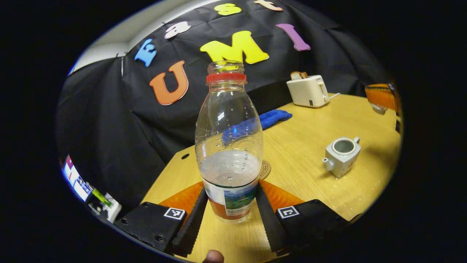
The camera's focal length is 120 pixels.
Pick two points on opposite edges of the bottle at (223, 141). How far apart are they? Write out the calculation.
Real size ~ 5.7 cm
Opposite edges: (195, 141), (262, 141)
Apparent size = 262 - 195 = 67 px
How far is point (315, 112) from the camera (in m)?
0.396
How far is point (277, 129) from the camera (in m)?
0.410
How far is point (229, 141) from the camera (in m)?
0.086
